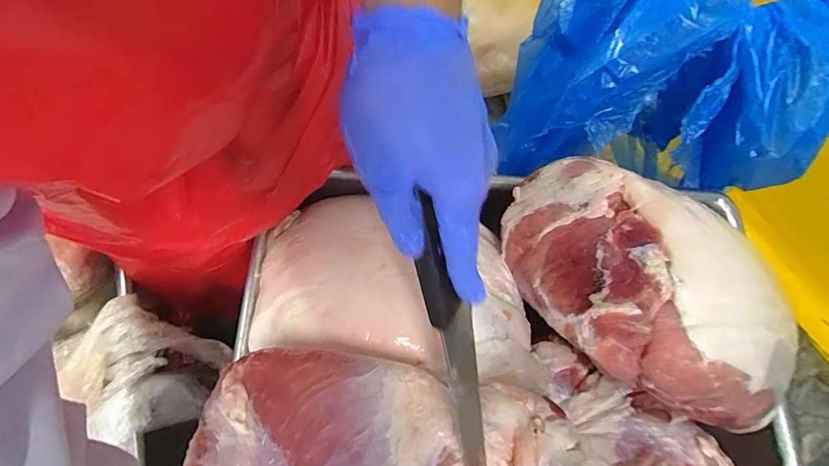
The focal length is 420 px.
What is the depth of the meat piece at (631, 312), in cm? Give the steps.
Opposite edges: (504, 211), (795, 365)
True span ≈ 31.9 cm
Span in the image = √((795 - 504)² + (365 - 211)²) = 329 px
Distance = focal length · true span / span in the image = 420 · 31.9 / 329 = 40.7 cm
